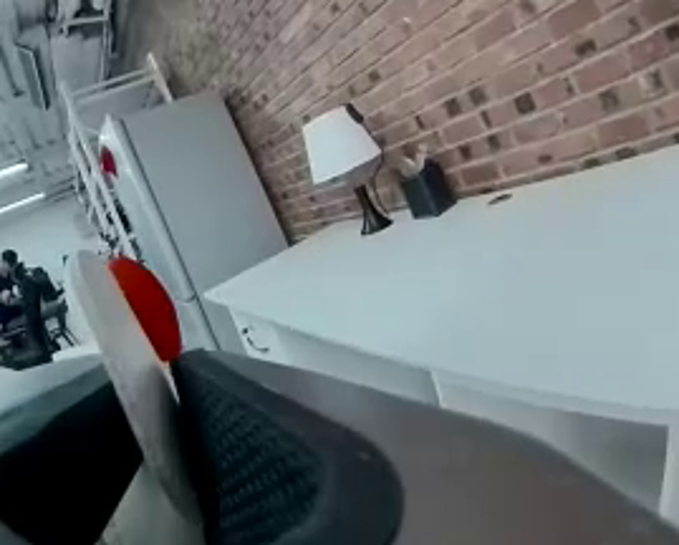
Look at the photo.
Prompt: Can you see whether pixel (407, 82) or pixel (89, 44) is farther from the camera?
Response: Pixel (89, 44)

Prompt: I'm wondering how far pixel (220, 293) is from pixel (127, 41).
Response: 233 centimeters

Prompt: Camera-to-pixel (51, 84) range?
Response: 233 centimeters

